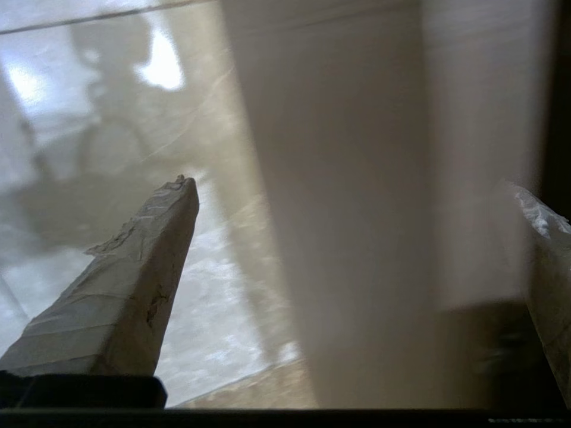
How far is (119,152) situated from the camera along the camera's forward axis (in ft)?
1.57

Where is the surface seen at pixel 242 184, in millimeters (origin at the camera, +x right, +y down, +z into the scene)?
(-57, -41, 533)

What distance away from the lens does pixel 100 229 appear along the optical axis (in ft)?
1.67

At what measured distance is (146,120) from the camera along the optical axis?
47.4 centimetres

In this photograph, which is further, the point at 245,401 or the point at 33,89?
the point at 245,401

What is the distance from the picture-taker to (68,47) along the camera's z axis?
1.407ft

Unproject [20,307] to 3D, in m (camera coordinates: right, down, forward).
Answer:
(-0.347, 0.123, 0.527)

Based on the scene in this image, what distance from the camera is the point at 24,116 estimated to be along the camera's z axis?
0.44 meters

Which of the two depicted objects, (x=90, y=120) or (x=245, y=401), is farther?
(x=245, y=401)

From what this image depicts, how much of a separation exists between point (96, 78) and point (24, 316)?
33.2 centimetres

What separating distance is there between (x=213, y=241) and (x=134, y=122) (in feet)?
0.61

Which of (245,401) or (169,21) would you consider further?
(245,401)

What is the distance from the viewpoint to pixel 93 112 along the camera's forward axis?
457 mm

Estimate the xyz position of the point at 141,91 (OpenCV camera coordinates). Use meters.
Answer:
(-0.168, -0.143, 0.461)

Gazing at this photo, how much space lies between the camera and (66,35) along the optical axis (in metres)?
0.42

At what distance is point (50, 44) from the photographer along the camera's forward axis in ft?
1.39

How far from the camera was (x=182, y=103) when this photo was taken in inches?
18.75

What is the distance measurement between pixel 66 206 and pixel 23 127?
0.10 m

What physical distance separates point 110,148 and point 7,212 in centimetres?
14.2

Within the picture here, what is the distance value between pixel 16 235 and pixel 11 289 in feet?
0.26

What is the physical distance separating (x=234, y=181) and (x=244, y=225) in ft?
0.22
